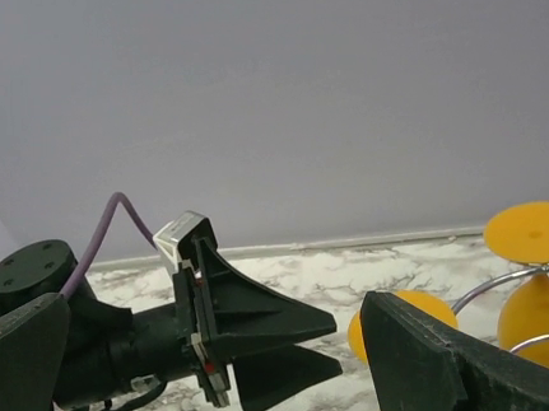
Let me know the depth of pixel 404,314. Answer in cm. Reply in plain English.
Roughly 11.9 cm from the viewpoint.

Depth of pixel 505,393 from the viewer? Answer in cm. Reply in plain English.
Depth: 7.5 cm.

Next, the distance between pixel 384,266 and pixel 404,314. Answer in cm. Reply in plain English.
About 68.0 cm, straight-line.

